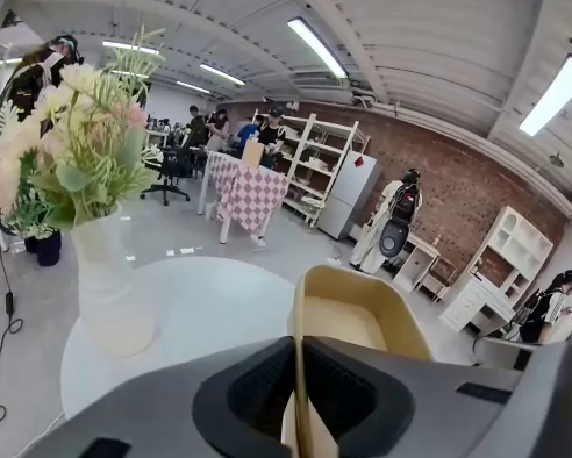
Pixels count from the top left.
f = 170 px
Which is farther away in this picture, the point at x=193, y=266 or the point at x=154, y=191? Answer: point at x=154, y=191
What distance is there between the point at x=445, y=187 and the point at x=334, y=108, in cm? Just the number. Answer: 267
What is the depth value of the point at x=315, y=259, in cm? Just the number. Answer: 204
At what distance from the camera does the point at x=334, y=108 appear, in cm? Just the number. Answer: 336
How far is the point at x=445, y=187 from where the picture was taken, in cm? Just the number. Answer: 216
Is distance camera to the point at x=308, y=247 smaller than 500 cm? Reply YES or NO. Answer: YES.
Quick sanity check: the point at x=392, y=190 more than 80 cm out from the camera? Reply YES or NO. Answer: YES.
